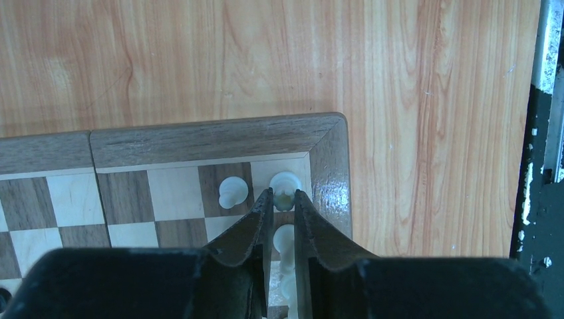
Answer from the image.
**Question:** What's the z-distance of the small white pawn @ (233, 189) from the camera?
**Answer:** 160 millimeters

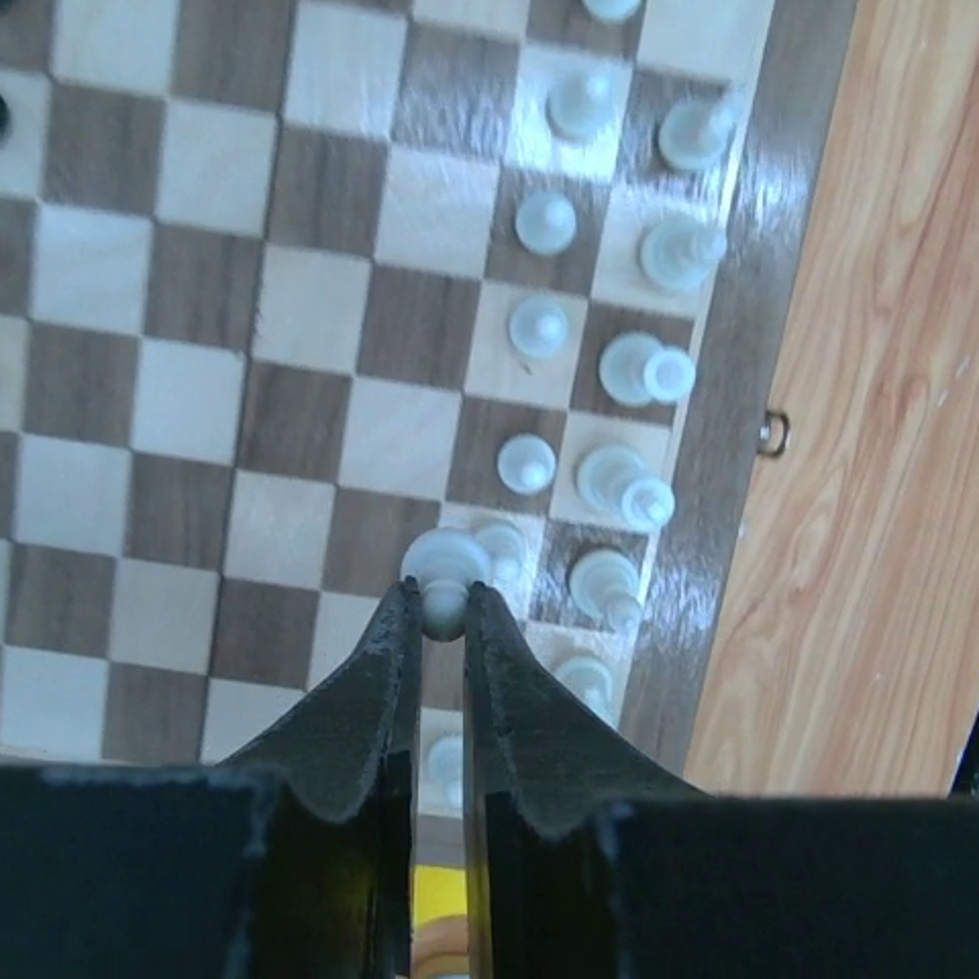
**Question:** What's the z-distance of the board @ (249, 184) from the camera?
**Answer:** 229 millimeters

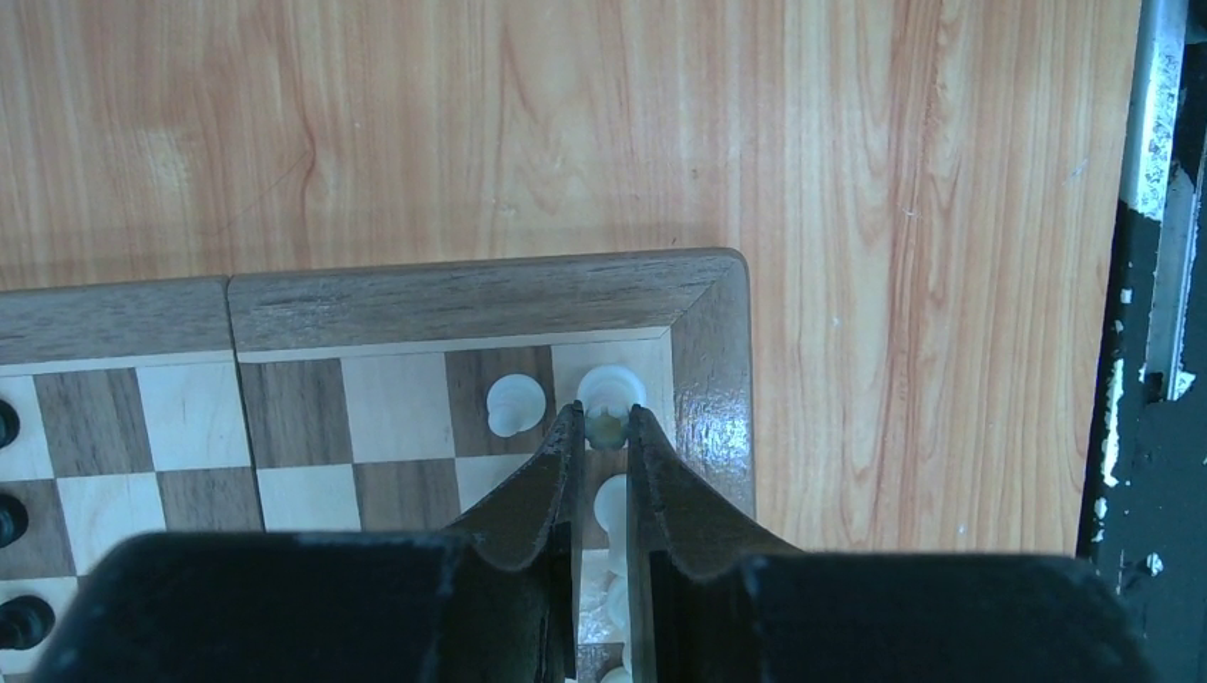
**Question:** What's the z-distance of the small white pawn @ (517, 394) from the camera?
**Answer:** 169 millimeters

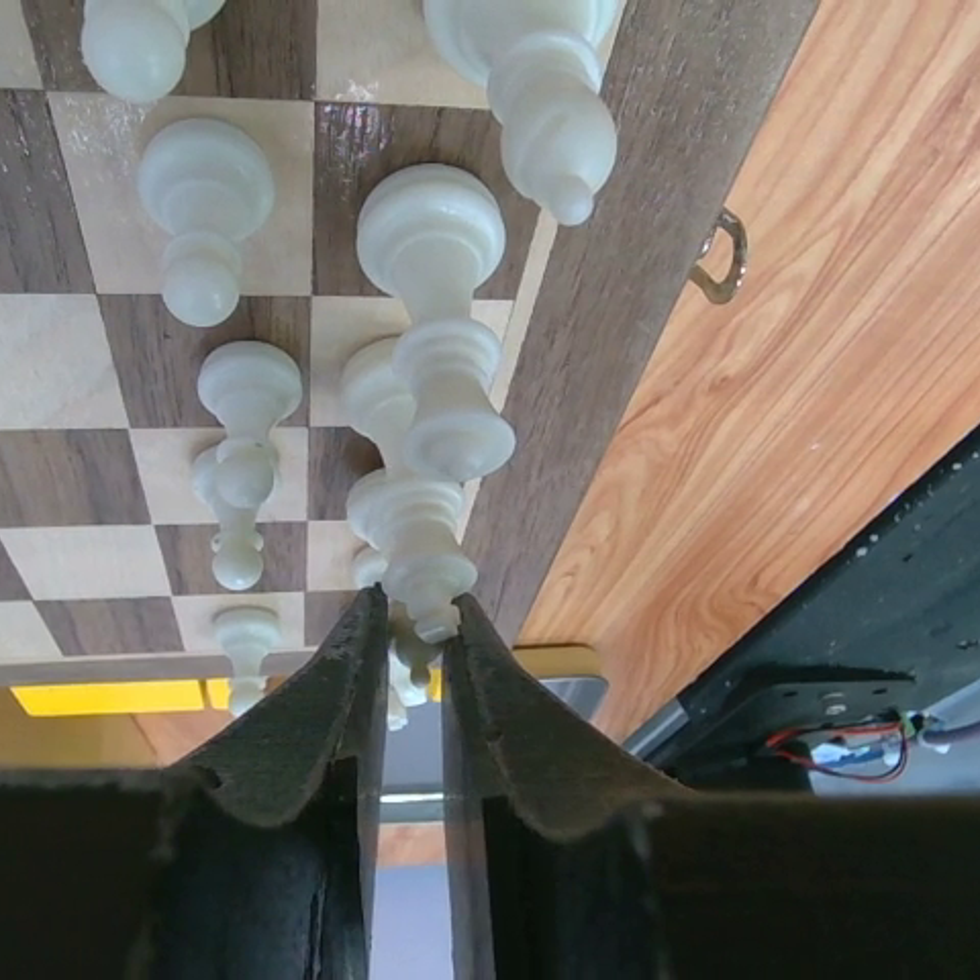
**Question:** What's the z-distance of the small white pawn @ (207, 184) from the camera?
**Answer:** 99 millimeters

